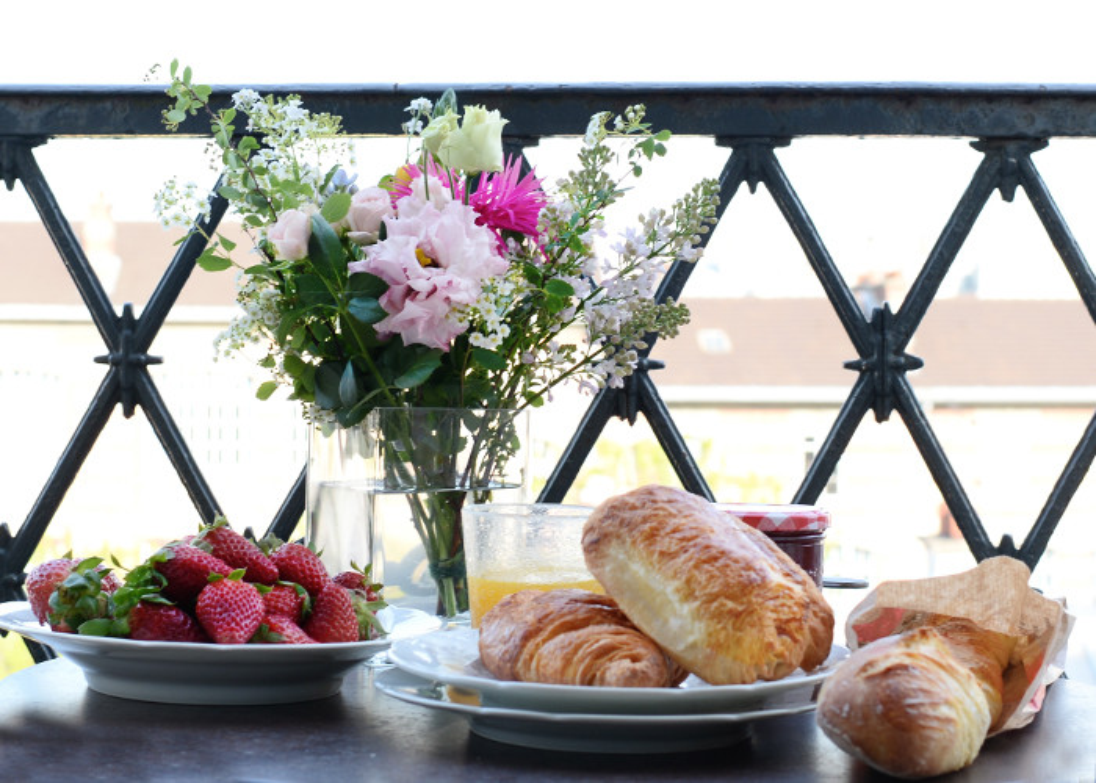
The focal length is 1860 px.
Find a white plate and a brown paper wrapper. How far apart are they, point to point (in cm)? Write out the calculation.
White plate: at (605, 700), depth ~ 82.8 cm
Brown paper wrapper: at (991, 613), depth ~ 88.5 cm
Offset across the image ~ 18.8 cm
Depth offset = 88.5 - 82.8 = 5.7 cm
Straight-line distance = sqrt(offset across the image**2 + depth offset**2) = sqrt(18.8**2 + 5.7**2) = 19.6 cm
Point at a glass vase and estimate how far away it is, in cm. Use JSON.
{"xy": [412, 495], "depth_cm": 112.1}
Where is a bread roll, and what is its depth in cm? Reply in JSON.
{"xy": [708, 586], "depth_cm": 85.4}
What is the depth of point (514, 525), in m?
1.003
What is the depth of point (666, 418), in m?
1.428
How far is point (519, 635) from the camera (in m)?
0.871
